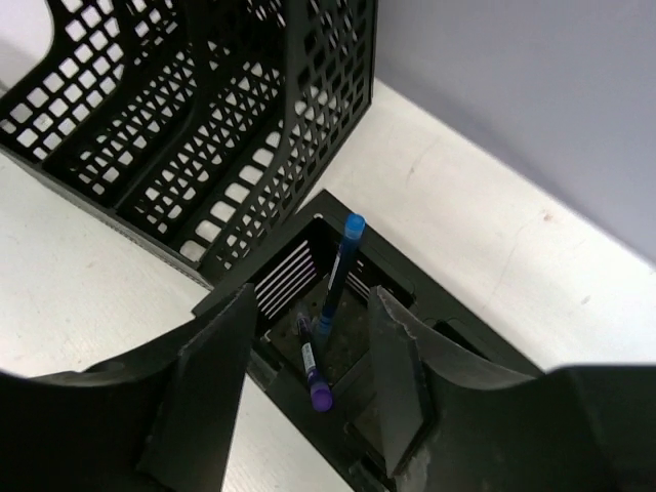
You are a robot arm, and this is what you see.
Looking at this photo, what's the depth of the point at 239,363? 121 millimeters
Which is closer to the camera if you compare the point at 418,120 and the point at 189,339? the point at 189,339
Estimate the distance that separates the point at 418,120 and the point at 258,334. 276 millimeters
Give me the direct distance from the point at 167,290 to the point at 412,46. 329 millimeters
Which is farther from the spot the photo was taken from, the point at 258,334 or the point at 167,290? the point at 167,290
